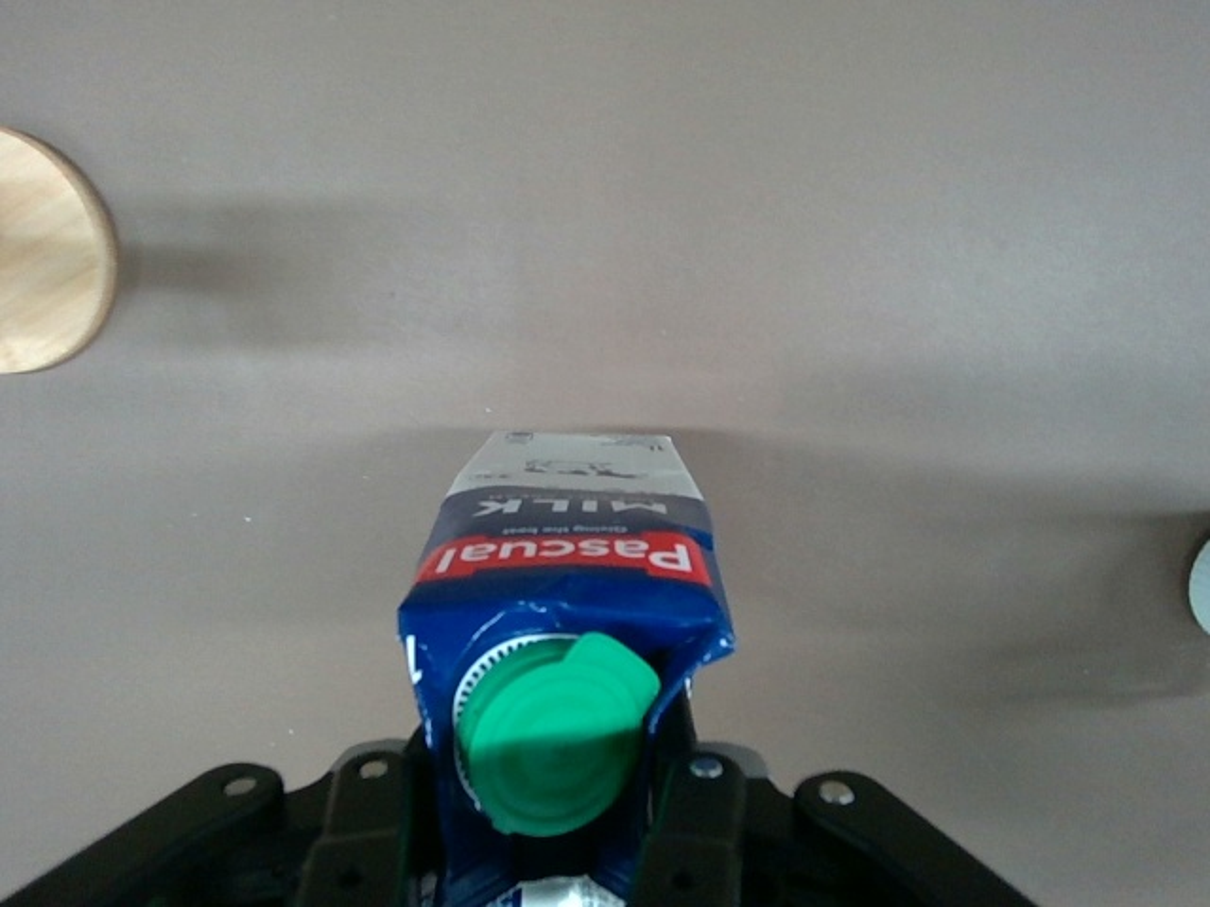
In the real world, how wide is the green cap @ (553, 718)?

Best guess: 1.3 inches.

